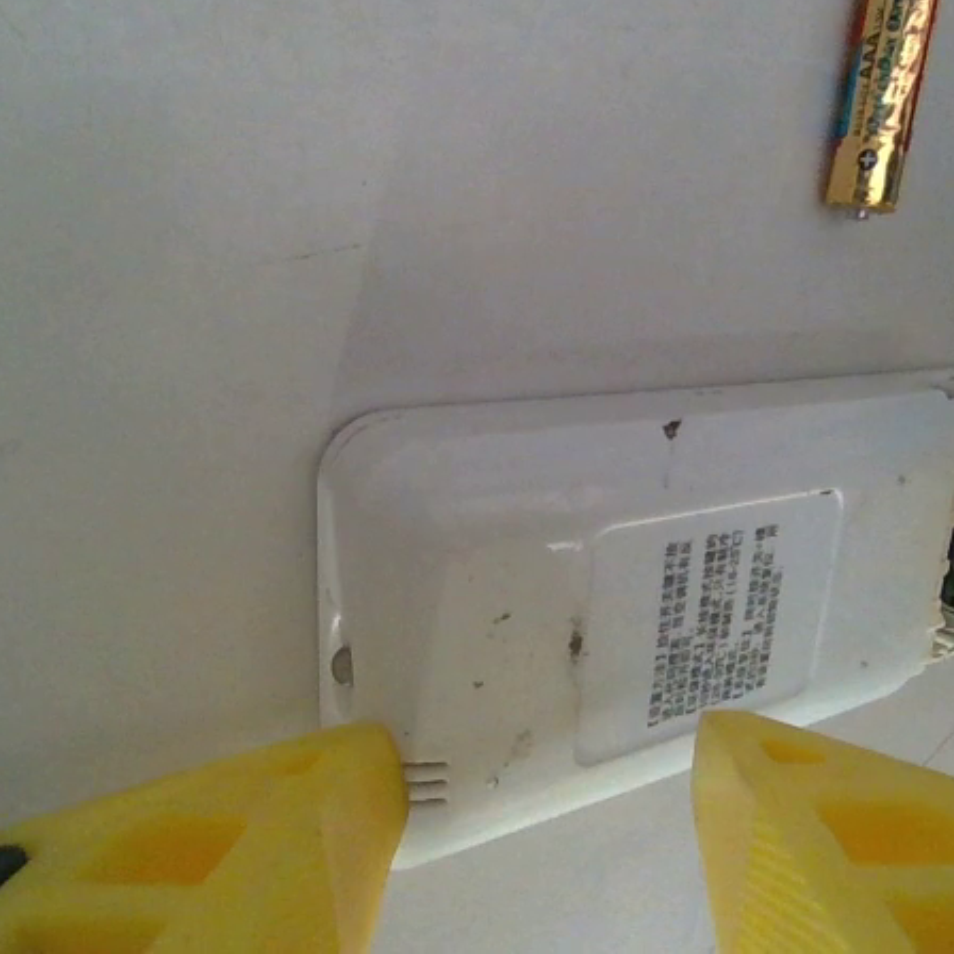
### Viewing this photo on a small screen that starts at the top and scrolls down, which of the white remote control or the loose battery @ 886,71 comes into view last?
the white remote control

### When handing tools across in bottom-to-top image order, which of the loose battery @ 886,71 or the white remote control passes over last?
the loose battery

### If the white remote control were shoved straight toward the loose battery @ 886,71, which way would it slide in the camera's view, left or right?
right

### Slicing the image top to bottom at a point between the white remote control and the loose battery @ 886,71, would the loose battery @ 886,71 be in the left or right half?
right

